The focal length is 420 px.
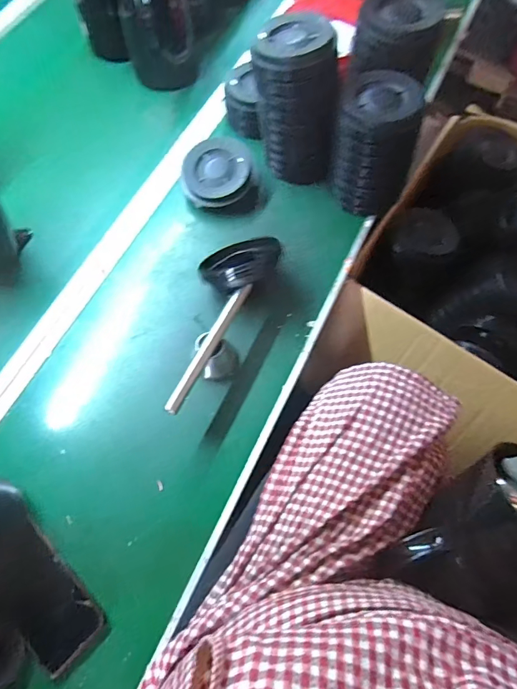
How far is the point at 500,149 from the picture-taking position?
2.626ft

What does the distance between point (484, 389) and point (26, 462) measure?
25.44 inches

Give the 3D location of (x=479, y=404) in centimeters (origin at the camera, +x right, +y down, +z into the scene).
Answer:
(33.6, 9.1, 64.5)

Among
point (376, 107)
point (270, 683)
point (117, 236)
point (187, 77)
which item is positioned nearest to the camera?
point (270, 683)

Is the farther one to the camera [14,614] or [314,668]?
[14,614]

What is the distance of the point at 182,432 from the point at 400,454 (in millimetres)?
278

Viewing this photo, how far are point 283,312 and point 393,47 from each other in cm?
42.3

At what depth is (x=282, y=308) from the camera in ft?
2.038

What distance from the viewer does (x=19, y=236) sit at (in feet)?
2.217

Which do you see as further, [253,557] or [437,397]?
[437,397]

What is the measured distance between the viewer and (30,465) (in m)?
0.539

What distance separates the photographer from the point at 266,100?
0.626 m

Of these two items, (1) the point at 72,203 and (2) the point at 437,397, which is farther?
(1) the point at 72,203

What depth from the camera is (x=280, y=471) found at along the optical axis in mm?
468

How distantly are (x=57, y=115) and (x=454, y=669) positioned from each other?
983 millimetres

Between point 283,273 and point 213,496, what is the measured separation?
1.061 ft

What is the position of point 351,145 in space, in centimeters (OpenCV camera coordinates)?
(13.4, -28.7, 60.8)

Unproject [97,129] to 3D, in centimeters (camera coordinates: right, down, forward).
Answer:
(-30.8, -41.2, 81.1)

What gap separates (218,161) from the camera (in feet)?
2.239

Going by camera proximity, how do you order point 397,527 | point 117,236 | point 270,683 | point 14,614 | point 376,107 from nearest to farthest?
1. point 270,683
2. point 397,527
3. point 14,614
4. point 376,107
5. point 117,236

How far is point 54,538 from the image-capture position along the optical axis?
50.4 cm

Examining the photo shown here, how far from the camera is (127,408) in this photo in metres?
0.578

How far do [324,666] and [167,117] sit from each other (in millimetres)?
869
